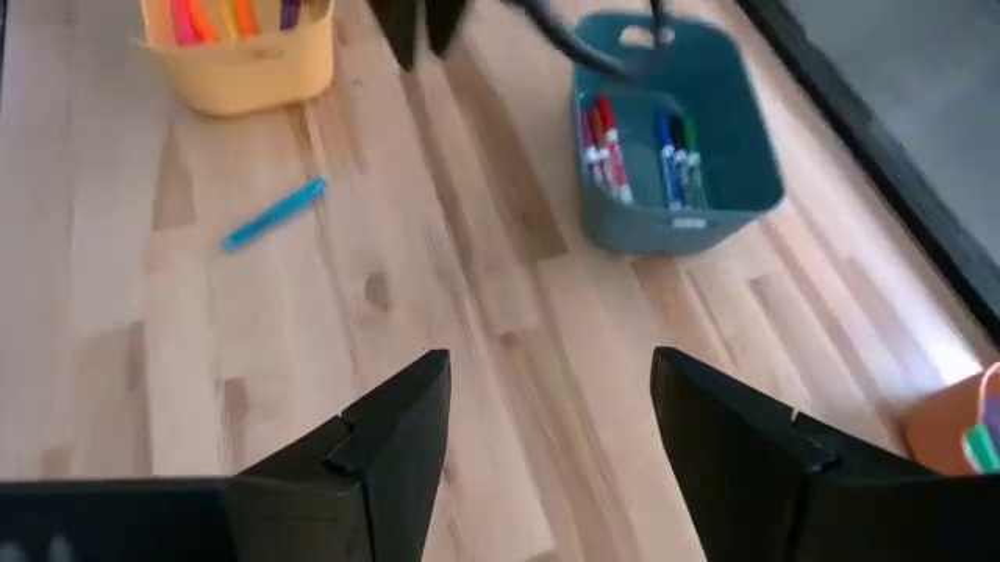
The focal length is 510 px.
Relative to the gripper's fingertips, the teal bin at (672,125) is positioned 14.2 cm to the right, 2.5 cm up and 40.2 cm forward.
